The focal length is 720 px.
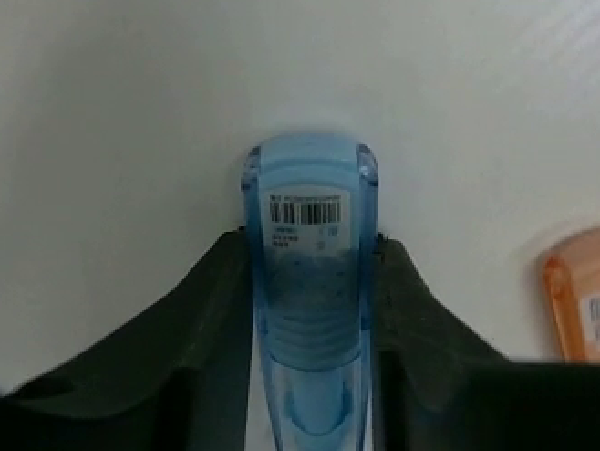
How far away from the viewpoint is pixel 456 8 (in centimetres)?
12.7

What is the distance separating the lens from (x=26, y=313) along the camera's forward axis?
0.522 feet

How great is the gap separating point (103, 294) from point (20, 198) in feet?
0.088

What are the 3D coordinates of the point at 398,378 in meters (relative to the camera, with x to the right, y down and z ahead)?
(0.011, 0.016, 0.078)

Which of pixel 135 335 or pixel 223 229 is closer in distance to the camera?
pixel 135 335

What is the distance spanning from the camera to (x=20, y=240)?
0.493 feet

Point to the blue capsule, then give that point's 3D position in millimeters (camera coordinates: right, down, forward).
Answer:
[310,293], at (2, 13, 143)

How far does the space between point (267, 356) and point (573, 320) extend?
0.065 m

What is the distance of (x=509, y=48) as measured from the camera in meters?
0.131

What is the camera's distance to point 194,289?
0.365 ft

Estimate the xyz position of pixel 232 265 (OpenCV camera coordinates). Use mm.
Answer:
(-11, 7, 125)

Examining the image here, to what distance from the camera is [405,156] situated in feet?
0.465

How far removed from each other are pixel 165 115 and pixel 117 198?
2.1cm

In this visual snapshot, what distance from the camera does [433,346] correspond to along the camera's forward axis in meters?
0.088

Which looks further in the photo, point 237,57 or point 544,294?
point 544,294

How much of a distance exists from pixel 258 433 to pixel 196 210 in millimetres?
62

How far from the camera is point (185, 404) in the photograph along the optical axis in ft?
0.264

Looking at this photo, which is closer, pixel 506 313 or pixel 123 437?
pixel 123 437
